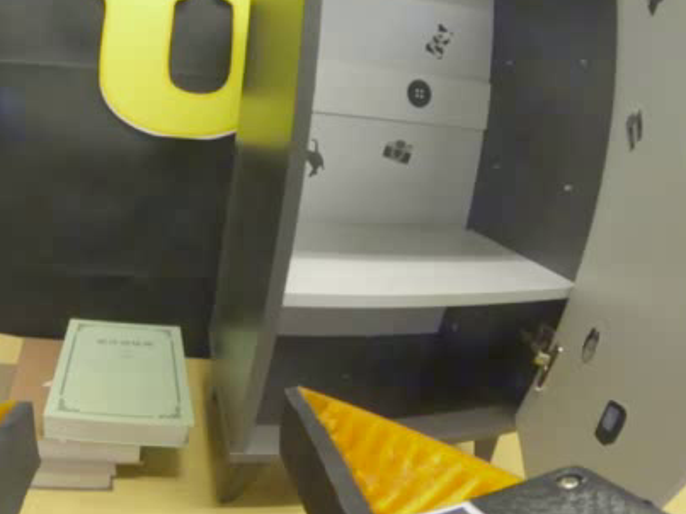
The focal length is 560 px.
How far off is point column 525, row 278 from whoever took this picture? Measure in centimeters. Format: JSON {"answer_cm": 67.3}
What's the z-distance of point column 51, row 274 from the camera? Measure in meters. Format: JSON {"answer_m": 0.899}
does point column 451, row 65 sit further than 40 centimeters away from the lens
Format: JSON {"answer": true}
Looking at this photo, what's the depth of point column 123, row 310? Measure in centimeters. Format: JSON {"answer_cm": 97.2}
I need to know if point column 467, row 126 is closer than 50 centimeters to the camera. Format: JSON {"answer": false}
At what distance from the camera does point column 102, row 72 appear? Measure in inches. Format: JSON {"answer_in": 31.7}
